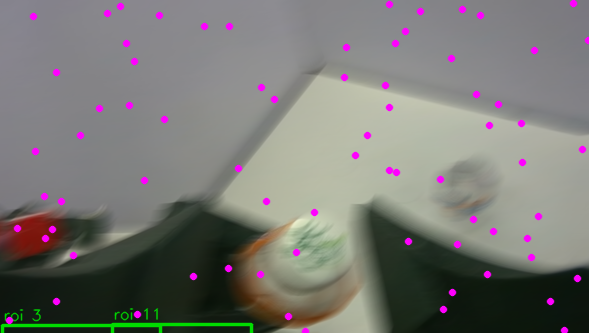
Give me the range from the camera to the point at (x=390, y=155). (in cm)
Roughly 70.8 centimeters
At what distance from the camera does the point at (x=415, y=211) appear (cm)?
Roughly 61.9 centimeters
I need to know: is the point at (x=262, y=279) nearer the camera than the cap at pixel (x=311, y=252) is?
No
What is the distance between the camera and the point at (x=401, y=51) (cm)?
Roughly 70.6 centimeters
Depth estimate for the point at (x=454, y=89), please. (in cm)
Roughly 70.2 centimeters
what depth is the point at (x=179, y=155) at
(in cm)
Roughly 70.9 centimeters
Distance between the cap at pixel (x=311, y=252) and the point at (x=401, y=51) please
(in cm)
Roughly 70.4 centimeters
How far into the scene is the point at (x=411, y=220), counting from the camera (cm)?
Roughly 61.2 centimeters
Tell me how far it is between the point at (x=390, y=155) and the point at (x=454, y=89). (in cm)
Roughly 21.7 centimeters
